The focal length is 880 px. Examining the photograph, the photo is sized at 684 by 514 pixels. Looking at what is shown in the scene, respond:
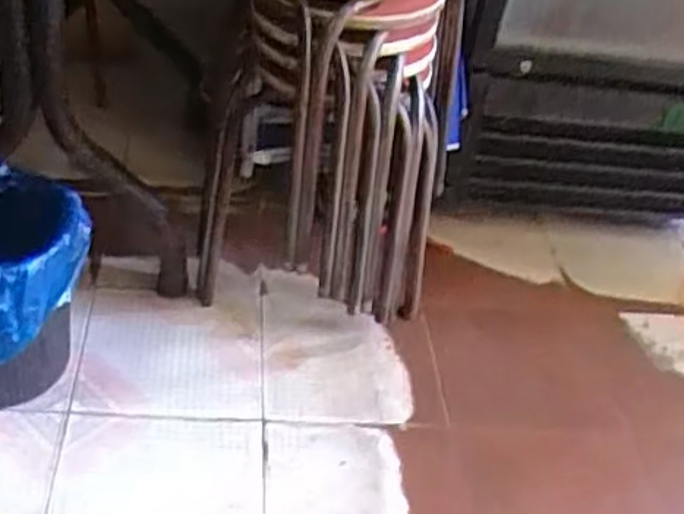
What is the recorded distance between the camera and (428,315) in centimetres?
159.1

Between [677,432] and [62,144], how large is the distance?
3.633 feet

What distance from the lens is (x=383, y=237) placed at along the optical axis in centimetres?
144.6

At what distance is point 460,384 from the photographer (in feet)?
5.001

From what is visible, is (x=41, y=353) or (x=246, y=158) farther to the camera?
(x=246, y=158)

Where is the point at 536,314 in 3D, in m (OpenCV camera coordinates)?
(0.357, 0.105, 1.639)

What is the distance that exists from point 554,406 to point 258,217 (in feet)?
2.165

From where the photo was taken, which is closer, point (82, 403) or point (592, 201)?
point (82, 403)

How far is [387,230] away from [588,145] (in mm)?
512

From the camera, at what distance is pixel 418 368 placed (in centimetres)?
152.2

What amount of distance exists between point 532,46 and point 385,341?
592 mm

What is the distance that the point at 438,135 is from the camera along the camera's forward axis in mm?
1423

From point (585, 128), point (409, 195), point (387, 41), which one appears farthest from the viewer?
point (585, 128)

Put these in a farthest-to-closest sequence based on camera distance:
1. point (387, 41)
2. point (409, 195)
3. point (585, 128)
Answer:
point (585, 128) > point (409, 195) > point (387, 41)

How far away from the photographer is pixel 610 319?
64.25 inches

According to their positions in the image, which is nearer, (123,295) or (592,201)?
(123,295)

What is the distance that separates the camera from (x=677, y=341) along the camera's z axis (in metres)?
1.601

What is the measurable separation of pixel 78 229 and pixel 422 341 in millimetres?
645

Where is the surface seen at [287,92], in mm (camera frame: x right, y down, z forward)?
(-81, -245, 1302)

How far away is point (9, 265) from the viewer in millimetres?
1115

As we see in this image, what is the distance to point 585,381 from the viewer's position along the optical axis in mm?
1532

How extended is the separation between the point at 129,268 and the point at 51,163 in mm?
279

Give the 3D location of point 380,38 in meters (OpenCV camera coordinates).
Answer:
(0.052, -0.301, 1.213)
